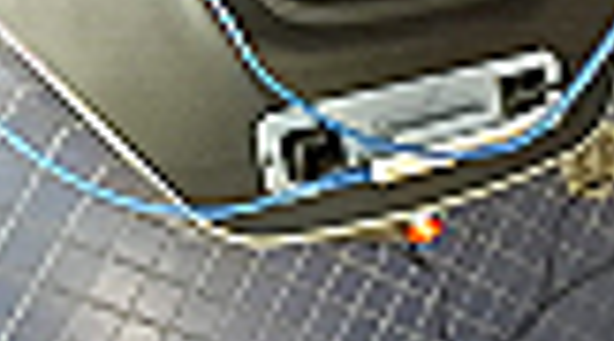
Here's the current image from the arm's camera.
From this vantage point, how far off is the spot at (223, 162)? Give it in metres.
Depth: 0.388 metres.
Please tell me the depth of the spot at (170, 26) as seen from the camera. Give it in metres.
I'd estimate 0.366 metres.
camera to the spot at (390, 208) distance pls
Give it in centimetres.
42.5 centimetres, roughly.
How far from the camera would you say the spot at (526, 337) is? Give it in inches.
38.8 inches from the camera.
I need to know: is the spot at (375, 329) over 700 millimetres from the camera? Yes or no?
yes
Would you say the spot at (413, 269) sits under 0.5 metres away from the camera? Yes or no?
no
